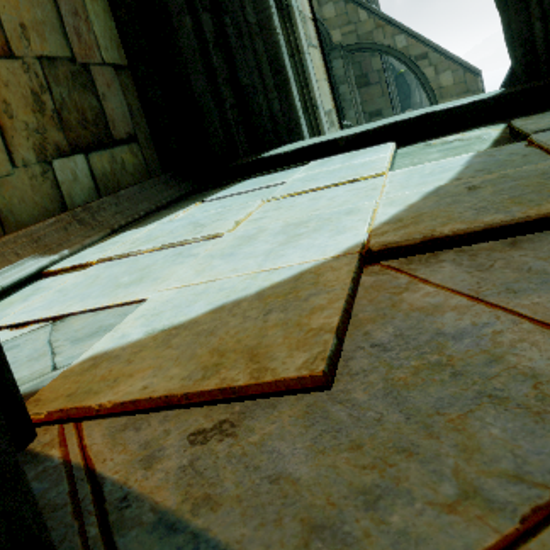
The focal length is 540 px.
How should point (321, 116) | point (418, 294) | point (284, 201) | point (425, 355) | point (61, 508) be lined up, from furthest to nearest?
1. point (321, 116)
2. point (284, 201)
3. point (418, 294)
4. point (425, 355)
5. point (61, 508)

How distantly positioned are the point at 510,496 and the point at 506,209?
1.22 meters

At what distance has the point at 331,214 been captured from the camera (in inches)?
98.2

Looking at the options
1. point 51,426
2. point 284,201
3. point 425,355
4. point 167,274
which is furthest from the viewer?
point 284,201

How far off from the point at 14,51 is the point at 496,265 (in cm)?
356

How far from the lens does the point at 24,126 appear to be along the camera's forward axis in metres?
3.63

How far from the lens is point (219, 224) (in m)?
3.03

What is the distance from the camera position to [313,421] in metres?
1.01

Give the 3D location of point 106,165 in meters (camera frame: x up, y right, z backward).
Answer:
(0.92, -1.38, -4.45)

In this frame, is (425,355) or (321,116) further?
(321,116)

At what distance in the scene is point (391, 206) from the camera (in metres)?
2.24

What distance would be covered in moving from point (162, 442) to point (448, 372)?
1.85 feet

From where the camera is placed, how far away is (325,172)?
397 cm

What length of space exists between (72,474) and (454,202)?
154cm

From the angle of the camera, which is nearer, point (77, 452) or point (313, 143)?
point (77, 452)

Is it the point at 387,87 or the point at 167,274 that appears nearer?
the point at 167,274

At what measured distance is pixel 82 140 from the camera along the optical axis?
13.8 ft

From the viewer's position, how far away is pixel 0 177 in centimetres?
338

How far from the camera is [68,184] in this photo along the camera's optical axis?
13.0 feet

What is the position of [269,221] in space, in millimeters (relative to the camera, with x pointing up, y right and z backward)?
(296, -27, -2857)

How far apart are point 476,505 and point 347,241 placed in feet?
4.33

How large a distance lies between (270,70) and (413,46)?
19091 millimetres

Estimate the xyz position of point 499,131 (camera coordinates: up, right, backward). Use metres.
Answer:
(1.11, 1.73, -4.01)
